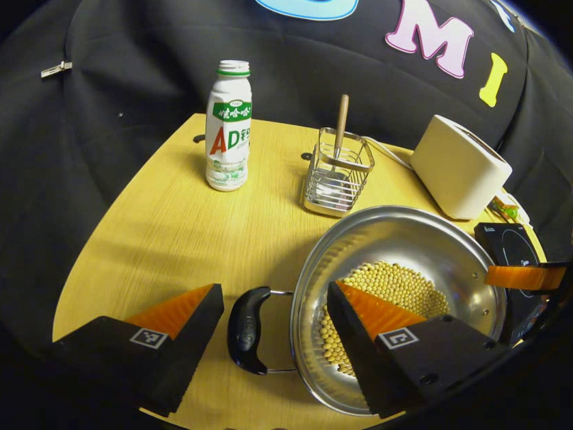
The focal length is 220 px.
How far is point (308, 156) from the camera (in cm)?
43.3
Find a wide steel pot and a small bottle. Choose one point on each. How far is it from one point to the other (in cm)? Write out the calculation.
Wide steel pot: at (395, 234), depth ~ 23.4 cm
Small bottle: at (228, 111), depth ~ 23.6 cm
Gap across the image ~ 26.2 cm
Depth gap = 23.6 - 23.4 = 0.2 cm
Total distance = sqrt(gap across the image**2 + depth gap**2) = sqrt(26.2**2 + 0.2**2) = 26.2 cm
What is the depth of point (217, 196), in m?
0.30
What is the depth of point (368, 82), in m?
0.54
